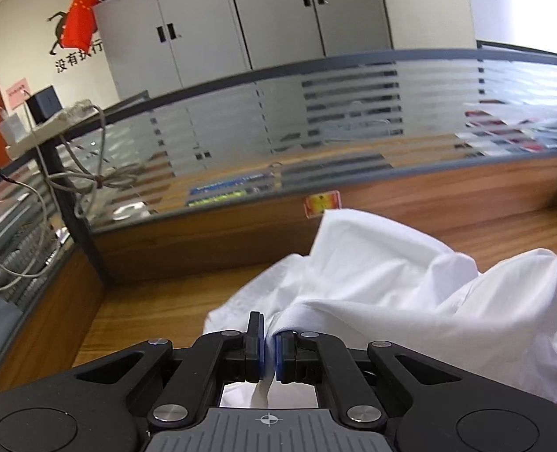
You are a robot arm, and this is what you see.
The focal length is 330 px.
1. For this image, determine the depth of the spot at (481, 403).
2.0 inches
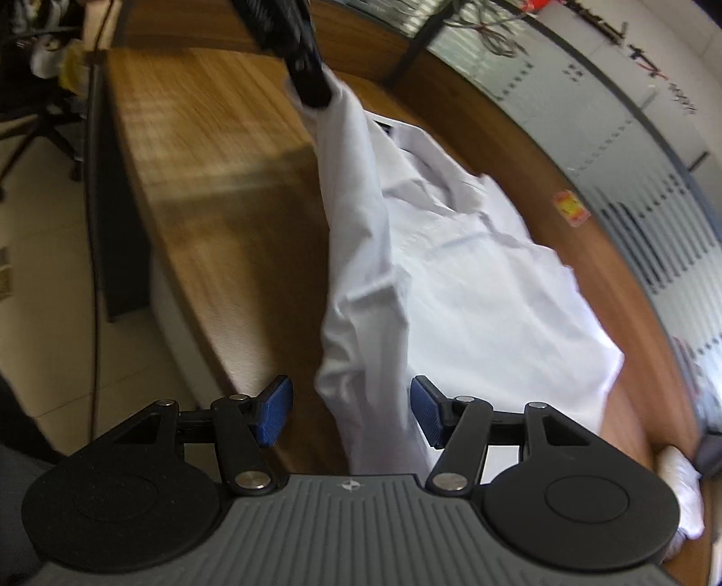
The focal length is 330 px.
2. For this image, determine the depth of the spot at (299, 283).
8.3 inches
